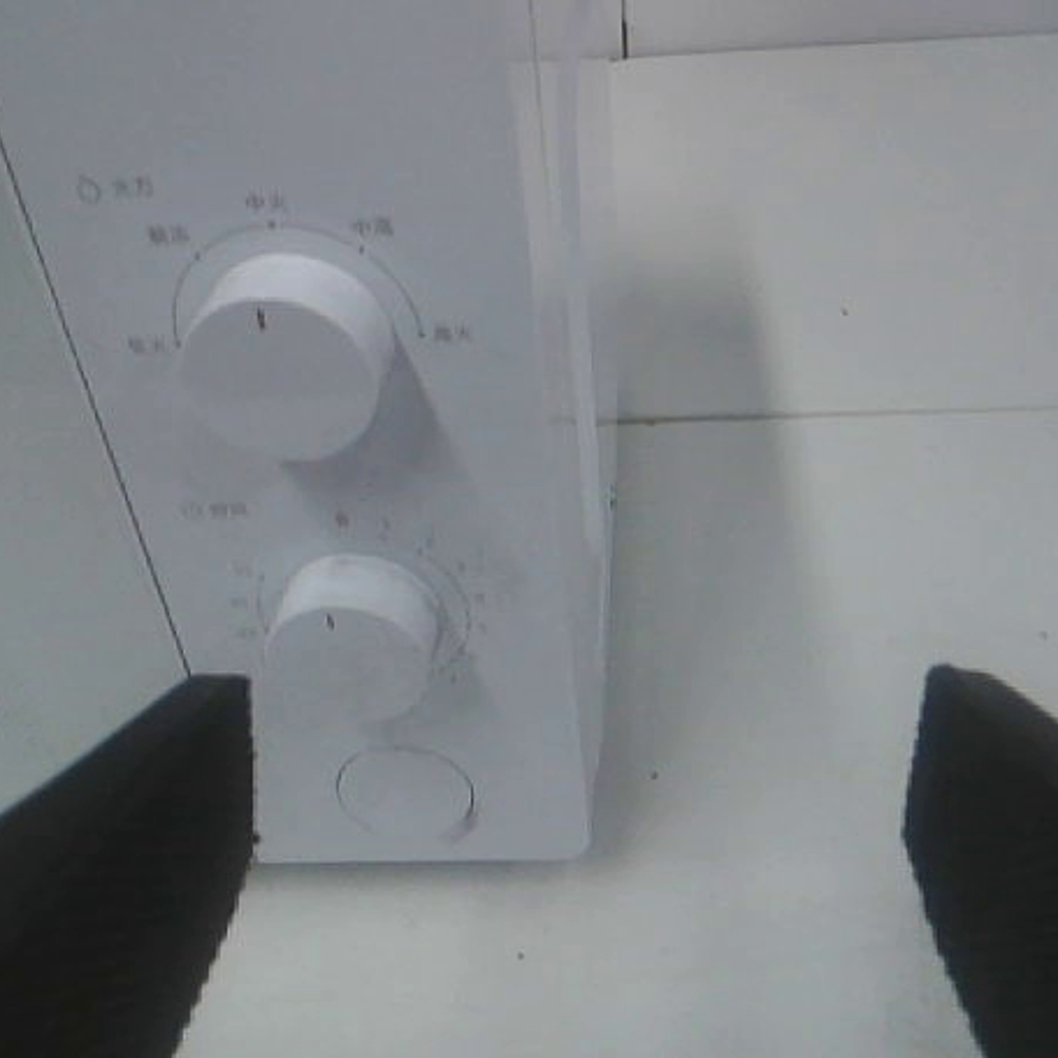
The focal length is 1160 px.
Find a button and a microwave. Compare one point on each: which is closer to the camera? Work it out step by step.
Button: pixel (407, 796), depth ≈ 30.2 cm
Microwave: pixel (513, 226), depth ≈ 21.3 cm
Comparison: 21.3 < 30.2
Answer: microwave
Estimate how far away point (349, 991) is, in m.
0.31
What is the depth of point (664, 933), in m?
0.31
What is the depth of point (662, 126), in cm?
86.7
